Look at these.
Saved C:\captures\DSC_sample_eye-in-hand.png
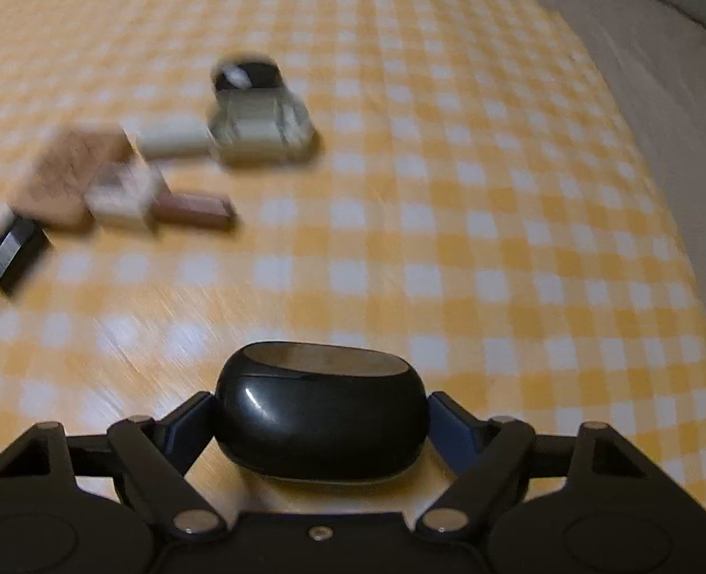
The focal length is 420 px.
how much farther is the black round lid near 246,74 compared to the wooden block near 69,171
5.2 cm
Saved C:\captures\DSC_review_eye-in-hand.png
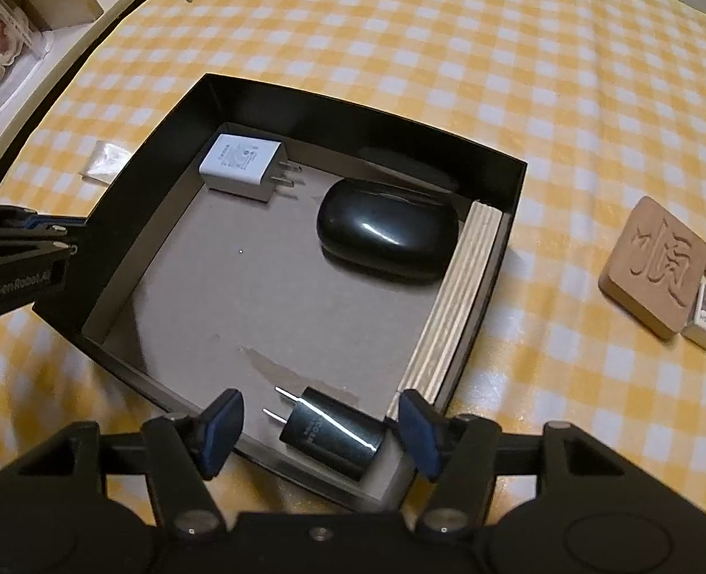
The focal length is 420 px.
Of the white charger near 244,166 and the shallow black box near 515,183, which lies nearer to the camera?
the shallow black box
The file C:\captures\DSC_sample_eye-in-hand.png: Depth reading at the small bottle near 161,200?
21.7 cm
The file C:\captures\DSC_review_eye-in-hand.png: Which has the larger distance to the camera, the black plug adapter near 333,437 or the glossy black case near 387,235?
the glossy black case
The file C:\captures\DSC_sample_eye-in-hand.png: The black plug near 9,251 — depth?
19.0 cm
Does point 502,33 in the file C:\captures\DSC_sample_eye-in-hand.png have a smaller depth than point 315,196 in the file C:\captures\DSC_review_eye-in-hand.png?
no
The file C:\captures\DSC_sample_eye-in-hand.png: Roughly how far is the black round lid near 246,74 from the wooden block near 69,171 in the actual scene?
14.0 cm
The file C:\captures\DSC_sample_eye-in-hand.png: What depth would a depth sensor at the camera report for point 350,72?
30.8 cm
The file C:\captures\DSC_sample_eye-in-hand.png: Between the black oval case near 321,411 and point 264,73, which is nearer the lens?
the black oval case near 321,411
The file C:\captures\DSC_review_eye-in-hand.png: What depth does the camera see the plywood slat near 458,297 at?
20.5 cm
